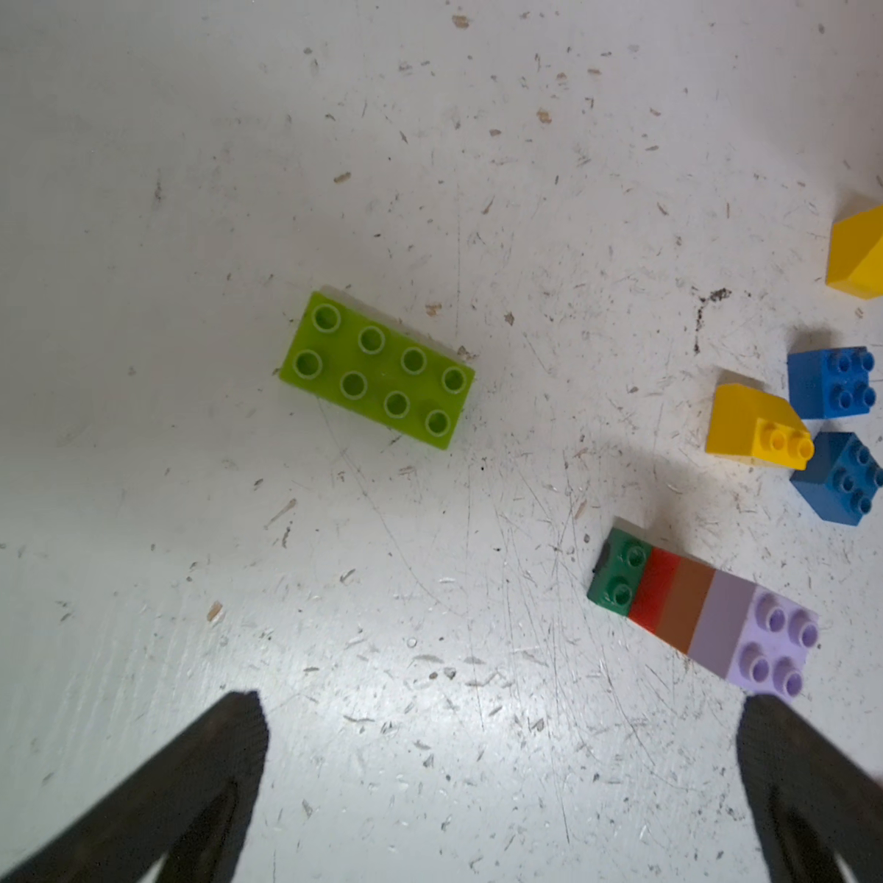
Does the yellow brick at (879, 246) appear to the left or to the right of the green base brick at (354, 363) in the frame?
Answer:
Right
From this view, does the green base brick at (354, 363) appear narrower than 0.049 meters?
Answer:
Yep
